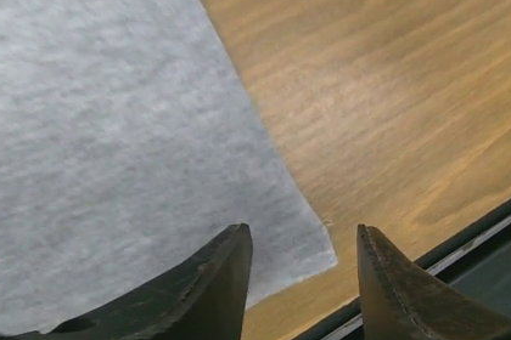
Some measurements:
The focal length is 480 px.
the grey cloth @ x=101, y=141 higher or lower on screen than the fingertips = Higher.
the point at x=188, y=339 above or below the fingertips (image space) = Below.
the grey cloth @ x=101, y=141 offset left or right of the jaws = Left: 6.7 cm.
